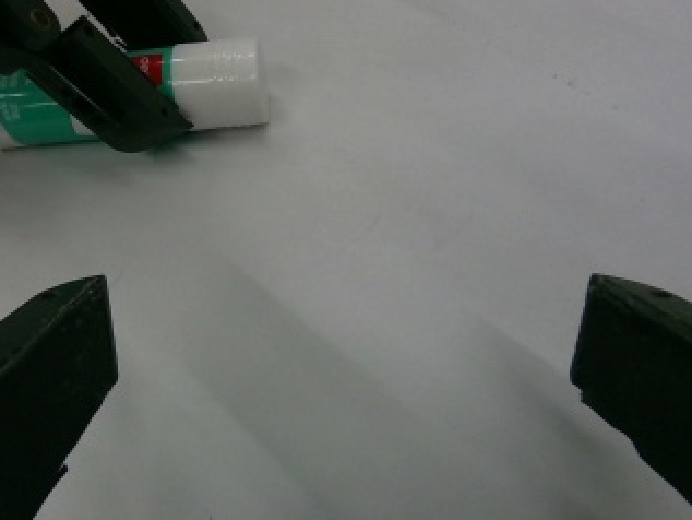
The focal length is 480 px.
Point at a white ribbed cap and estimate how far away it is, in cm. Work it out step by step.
Position in the image: (217, 77)
Opposite edges: (173, 87), (265, 80)
Size in pixels = √((265 - 173)² + (87 - 80)²) = 92 px
Actual size ≈ 2.7 cm
Distance = focal length × actual size / size in pixels = 480 × 2.7 / 92 = 14.1 cm
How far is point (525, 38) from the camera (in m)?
0.163
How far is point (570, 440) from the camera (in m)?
0.104
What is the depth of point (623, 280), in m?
0.074
